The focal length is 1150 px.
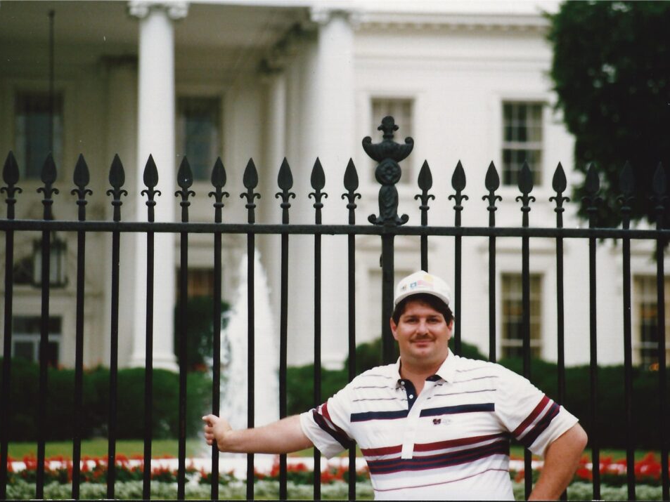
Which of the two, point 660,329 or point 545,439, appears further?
point 660,329

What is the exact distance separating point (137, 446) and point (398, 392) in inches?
451

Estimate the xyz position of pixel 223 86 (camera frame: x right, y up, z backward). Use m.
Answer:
(-2.71, 4.00, -27.79)

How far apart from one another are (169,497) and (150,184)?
178 inches

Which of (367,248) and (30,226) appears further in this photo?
(367,248)

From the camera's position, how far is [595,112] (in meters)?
19.7

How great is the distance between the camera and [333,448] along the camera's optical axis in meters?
4.66

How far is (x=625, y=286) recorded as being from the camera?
5.57 metres

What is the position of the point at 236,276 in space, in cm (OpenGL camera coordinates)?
(-229, -61, -2671)

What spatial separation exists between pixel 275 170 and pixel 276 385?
9004 mm

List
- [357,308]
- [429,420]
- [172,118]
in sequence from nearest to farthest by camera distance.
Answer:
[429,420] < [172,118] < [357,308]

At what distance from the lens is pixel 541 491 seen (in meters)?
4.15

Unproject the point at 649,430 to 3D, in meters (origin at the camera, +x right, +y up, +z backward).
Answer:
(4.37, -2.50, -15.90)

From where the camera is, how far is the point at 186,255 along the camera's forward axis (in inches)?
217

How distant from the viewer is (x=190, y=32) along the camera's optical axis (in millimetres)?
25449

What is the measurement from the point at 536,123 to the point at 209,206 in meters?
8.34

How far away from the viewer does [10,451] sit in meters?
13.6

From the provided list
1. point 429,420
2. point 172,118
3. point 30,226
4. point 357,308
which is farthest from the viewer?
point 357,308

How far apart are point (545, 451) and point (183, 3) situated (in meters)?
19.2

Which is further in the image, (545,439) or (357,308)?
(357,308)

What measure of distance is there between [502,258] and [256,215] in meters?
6.26

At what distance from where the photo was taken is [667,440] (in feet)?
17.9

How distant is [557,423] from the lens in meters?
4.21
